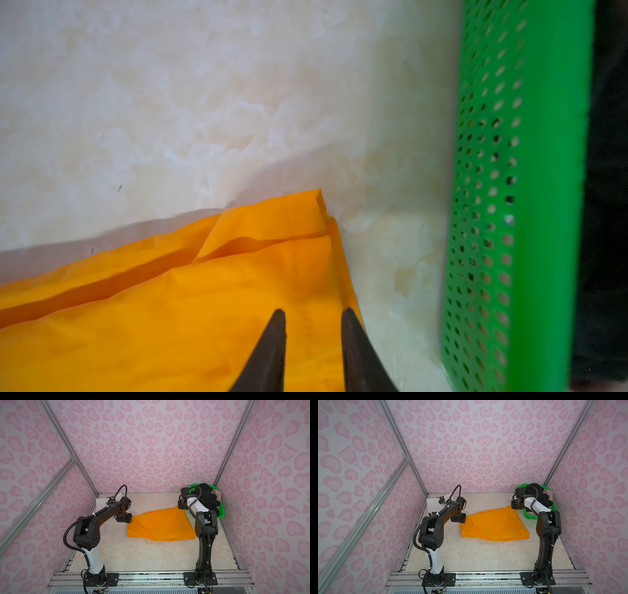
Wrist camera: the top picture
Q1. How much space is there between your fingertips and the shorts at <170, 323>?
A1. About 11.0 centimeters from the shorts at <170, 323>.

